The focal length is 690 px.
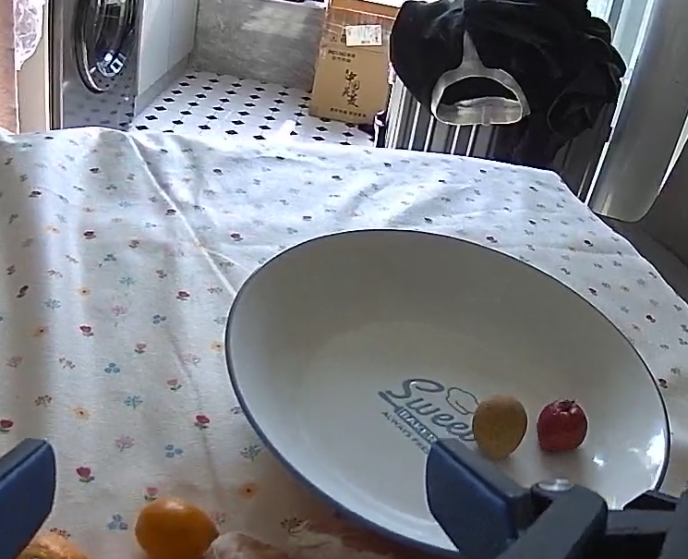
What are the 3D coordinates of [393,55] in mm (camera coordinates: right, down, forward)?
(101, -419, 1247)

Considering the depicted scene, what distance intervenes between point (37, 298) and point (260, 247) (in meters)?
0.142

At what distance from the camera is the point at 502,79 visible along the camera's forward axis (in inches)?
47.51

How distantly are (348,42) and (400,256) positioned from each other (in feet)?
7.326

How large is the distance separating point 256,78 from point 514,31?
1850 millimetres

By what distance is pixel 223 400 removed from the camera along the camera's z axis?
0.302 metres

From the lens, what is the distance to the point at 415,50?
48.56 inches

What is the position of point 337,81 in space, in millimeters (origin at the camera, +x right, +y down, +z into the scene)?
(-13, -737, 2500)

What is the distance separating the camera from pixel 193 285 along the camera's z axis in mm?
366

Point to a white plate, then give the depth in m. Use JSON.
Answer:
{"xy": [371, 316], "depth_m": 0.359}

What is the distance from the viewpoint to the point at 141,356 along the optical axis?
31.5 cm

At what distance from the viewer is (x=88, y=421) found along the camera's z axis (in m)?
0.274

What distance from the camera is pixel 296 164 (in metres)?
0.519

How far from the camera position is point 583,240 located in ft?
1.665

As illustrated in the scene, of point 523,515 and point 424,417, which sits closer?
point 523,515

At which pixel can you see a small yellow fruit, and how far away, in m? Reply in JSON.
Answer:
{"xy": [500, 426], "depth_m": 0.295}

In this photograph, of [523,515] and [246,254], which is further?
[246,254]

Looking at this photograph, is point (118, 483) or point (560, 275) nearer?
point (118, 483)

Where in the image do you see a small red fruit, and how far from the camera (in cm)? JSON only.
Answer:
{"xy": [561, 426], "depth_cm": 30.4}

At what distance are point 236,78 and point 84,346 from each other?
264.7 cm
